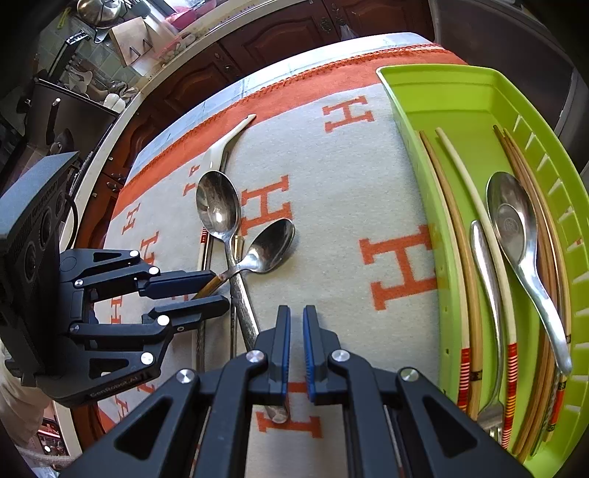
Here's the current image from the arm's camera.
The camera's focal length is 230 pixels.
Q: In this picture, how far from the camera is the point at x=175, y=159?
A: The depth is 28.5 cm.
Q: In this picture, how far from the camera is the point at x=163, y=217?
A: The depth is 24.2 cm.
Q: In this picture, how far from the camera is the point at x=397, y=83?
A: The depth is 12.5 cm.
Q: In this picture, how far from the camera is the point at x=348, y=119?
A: The depth is 17.2 cm.
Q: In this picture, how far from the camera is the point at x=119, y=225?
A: The depth is 31.6 cm.
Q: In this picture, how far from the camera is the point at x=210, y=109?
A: The depth is 31.3 cm.
